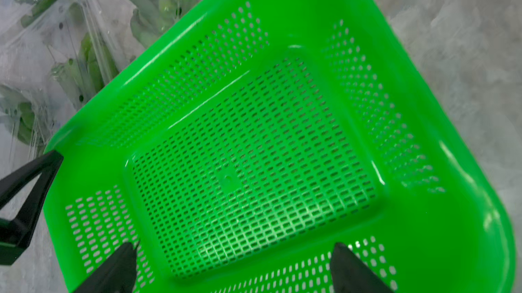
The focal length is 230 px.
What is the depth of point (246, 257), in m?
0.280
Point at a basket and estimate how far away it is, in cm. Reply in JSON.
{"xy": [271, 141], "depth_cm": 26.5}
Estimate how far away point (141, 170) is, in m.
0.333
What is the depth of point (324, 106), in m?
0.244
